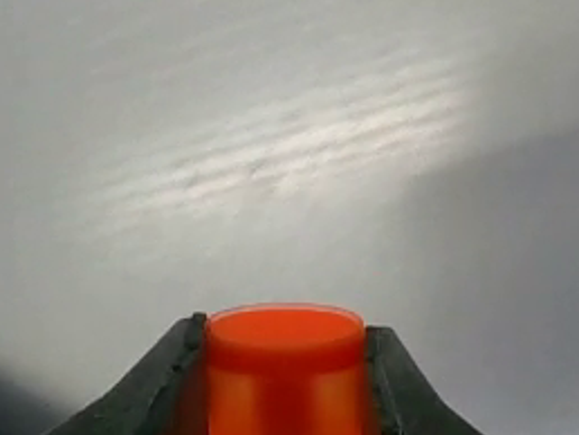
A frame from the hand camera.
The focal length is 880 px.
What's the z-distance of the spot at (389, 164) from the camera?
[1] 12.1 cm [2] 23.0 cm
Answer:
[2] 23.0 cm
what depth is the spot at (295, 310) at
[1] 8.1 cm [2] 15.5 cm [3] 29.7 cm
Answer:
[2] 15.5 cm
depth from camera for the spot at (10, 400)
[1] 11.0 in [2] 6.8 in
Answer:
[1] 11.0 in
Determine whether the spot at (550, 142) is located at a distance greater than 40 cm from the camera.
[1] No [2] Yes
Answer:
[1] No
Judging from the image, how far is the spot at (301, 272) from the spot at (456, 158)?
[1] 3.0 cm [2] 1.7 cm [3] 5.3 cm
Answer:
[3] 5.3 cm
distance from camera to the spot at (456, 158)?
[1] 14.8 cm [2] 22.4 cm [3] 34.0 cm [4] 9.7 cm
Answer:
[2] 22.4 cm
